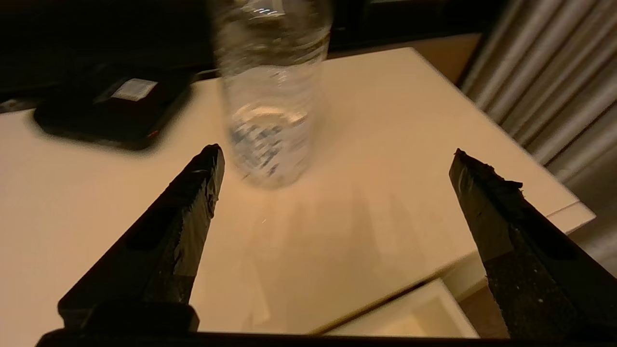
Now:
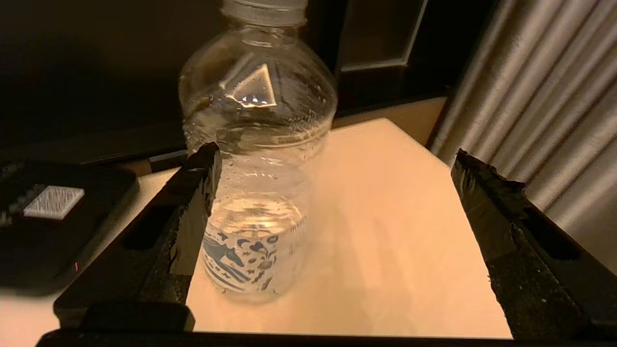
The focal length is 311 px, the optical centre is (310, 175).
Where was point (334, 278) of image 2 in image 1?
[341, 165]
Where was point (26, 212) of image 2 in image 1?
[114, 94]
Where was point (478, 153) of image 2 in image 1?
[509, 92]
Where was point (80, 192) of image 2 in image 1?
[153, 83]
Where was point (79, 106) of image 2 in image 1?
[141, 22]
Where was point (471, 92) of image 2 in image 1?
[512, 27]
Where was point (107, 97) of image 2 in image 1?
[163, 14]
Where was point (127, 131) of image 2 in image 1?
[179, 47]
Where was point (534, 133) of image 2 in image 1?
[569, 73]
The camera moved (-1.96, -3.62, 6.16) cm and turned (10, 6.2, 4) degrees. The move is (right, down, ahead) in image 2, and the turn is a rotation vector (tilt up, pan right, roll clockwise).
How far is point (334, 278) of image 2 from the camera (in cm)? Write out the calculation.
In image 1: (341, 165)
Lens distortion: small
Corrected for the turn = (341, 165) rotated by (-10, -6.2, -4) degrees = (308, 219)
Shift in y = 219 - 278 = -59 px
Pixels from centre = 219 - 175 = 44 px
Depth = (focal length * move down - pixels from centre * move ahead) / shift = (311 * (-3.62) - 44 * 6.16) / (-59) = (-1125.82 - 271.04) / (-59) = -1396.86 / (-59) = 23.7 cm
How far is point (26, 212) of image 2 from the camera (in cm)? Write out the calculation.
In image 1: (114, 94)
Lens distortion: small
Corrected for the turn = (114, 94) rotated by (-10, -6.2, -4) degrees = (66, 162)
Shift in y = 162 - 212 = -50 px
Pixels from centre = 162 - 175 = -13 px
Depth = (focal length * move down - pixels from centre * move ahead) / shift = (311 * (-3.62) - (-13) * 6.16) / (-50) = (-1125.82 - (-80.08)) / (-50) = -1045.74 / (-50) = 20.9 cm
